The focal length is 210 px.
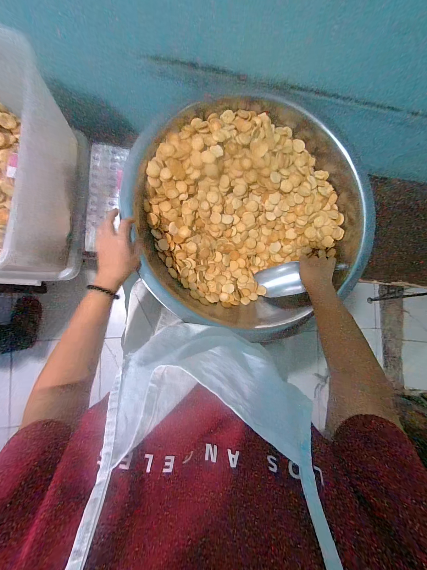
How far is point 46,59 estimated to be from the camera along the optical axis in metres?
0.502

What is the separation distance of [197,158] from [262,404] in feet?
1.742

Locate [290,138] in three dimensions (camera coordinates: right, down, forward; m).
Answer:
(0.223, -0.422, 0.604)

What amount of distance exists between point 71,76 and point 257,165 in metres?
0.531

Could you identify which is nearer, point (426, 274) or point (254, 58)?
point (426, 274)

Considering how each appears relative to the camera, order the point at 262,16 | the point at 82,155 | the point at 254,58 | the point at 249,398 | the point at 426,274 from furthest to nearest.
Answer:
the point at 82,155
the point at 254,58
the point at 262,16
the point at 426,274
the point at 249,398

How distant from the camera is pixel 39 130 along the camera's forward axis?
426mm

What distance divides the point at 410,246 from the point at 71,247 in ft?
2.820

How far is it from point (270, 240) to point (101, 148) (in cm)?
57.6

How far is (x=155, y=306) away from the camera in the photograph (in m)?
0.599

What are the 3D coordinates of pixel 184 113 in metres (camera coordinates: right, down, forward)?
(-0.074, -0.438, 0.534)

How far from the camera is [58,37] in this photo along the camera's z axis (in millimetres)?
494

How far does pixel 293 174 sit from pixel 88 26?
0.622 meters

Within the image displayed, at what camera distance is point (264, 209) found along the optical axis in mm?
607

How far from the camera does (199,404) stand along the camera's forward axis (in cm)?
23.7

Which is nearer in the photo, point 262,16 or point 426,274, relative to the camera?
point 426,274

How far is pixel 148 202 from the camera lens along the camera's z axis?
545mm

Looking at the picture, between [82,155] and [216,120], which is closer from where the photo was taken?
[216,120]

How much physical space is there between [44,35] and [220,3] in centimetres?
41.9

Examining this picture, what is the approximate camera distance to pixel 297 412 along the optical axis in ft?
0.751

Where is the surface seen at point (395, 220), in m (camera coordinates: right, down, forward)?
(0.439, -0.156, 0.505)

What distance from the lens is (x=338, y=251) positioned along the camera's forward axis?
0.670m

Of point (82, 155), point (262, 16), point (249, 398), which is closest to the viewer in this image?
point (249, 398)
